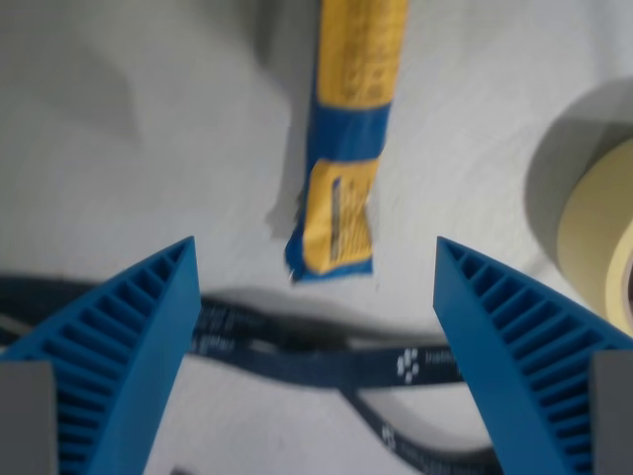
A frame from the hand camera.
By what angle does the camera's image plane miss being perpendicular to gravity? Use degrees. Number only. 22
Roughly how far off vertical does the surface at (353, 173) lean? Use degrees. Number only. 80
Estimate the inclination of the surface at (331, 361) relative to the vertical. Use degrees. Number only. 80
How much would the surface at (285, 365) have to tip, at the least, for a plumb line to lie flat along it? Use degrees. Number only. 78
